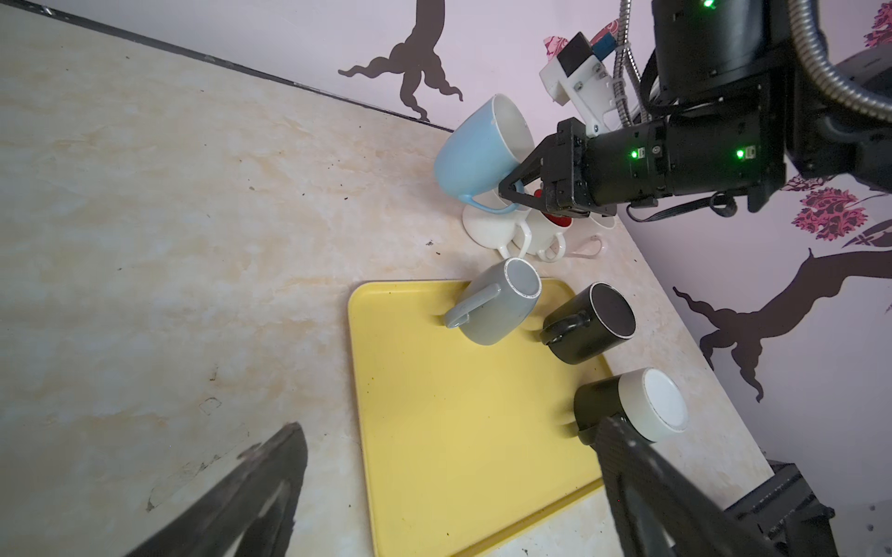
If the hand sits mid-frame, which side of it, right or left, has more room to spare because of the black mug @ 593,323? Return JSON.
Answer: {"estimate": "left"}
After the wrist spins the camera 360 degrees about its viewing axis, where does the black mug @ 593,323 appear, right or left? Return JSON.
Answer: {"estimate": "right"}
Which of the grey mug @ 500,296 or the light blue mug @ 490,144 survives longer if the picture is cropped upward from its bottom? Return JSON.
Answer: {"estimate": "the light blue mug"}
